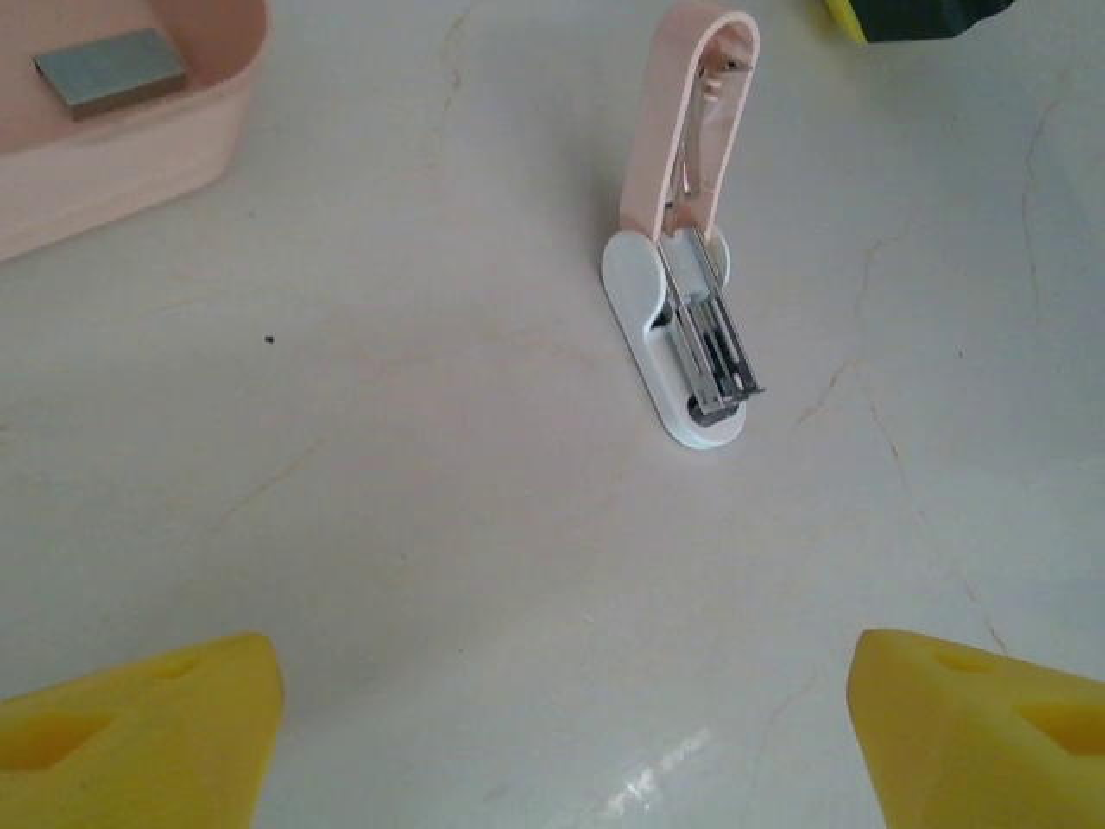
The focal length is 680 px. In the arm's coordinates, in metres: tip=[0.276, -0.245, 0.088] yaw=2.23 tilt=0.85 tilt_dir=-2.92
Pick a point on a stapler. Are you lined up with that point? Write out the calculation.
Stapler: at (686, 330)
Going straight down, the gripper lands at: (428, 650)
Offset right in the picture ≈ 0.062 m
Offset up in the picture ≈ 0.082 m
Picture right, in the arm's axes = (cos(yaw), sin(yaw)) = (cos(2.23), sin(2.23)) = (-0.612, 0.790)
Picture up, in the arm's axes = (-sin(yaw), cos(yaw)) = (-0.790, -0.612)
Move = offset right × picture right + offset up × picture up = 0.062 × (-0.612, 0.790) + 0.082 × (-0.790, -0.612) = (-0.103, -0.001) m
New position = tip + move = (0.276, -0.245) + (-0.103, -0.001) = (0.173, -0.246) m
Length of the move = √((-0.103)² + (-0.001)²) = 0.103 m
Lined up (within 0.02 m)? 0.103 ≥ 0.02, so no
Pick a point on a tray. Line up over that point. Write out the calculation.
Tray: at (157, 156)
Going straight down, the gripper lands at: (428, 650)
Offset right in the picture ≈ -0.067 m
Offset up in the picture ≈ 0.093 m
Picture right, in the arm's axes = (cos(yaw), sin(yaw)) = (cos(2.23), sin(2.23)) = (-0.612, 0.790)
Picture up, in the arm's axes = (-sin(yaw), cos(yaw)) = (-0.790, -0.612)
Move = offset right × picture right + offset up × picture up = -0.067 × (-0.612, 0.790) + 0.093 × (-0.790, -0.612) = (-0.032, -0.110) m
New position = tip + move = (0.276, -0.245) + (-0.032, -0.110) = (0.244, -0.355) m
Length of the move = √((-0.032)² + (-0.110)²) = 0.115 m
Lined up before moving (within 0.02 m)? 0.115 ≥ 0.02, so no
